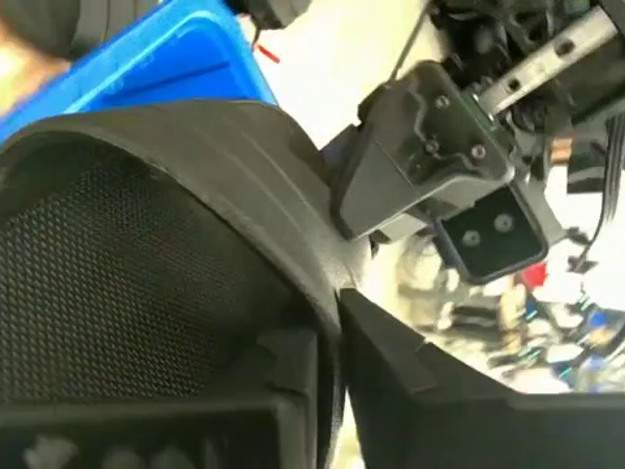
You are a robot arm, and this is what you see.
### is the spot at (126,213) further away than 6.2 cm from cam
yes

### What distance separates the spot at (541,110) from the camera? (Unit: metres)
0.179 m from the camera.

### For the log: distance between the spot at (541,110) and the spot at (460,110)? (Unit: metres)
It comes to 0.036 m.

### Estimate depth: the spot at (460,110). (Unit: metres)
It's roughly 0.174 m from the lens.

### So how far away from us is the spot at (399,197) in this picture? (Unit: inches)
Looks like 6.5 in.

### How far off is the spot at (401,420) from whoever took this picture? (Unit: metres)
The depth is 0.068 m.

